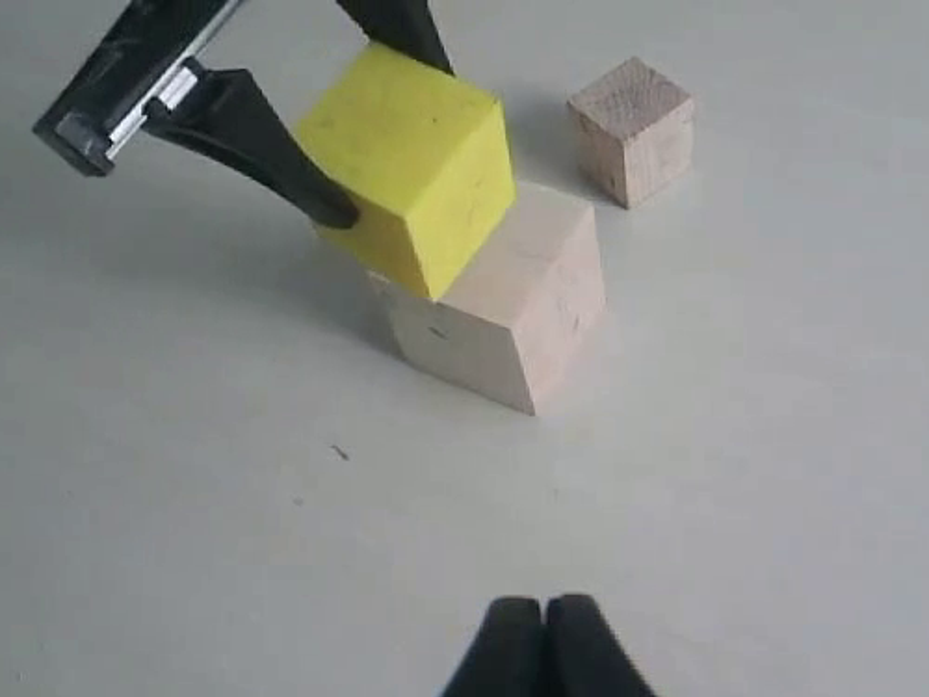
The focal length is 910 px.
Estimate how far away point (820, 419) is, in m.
0.436
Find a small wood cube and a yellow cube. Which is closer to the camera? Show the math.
Small wood cube: at (632, 116), depth ≈ 49.2 cm
Yellow cube: at (413, 140), depth ≈ 33.8 cm
Compare the depths: 33.8 < 49.2
Answer: yellow cube
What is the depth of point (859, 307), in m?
0.465
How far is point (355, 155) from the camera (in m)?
0.336
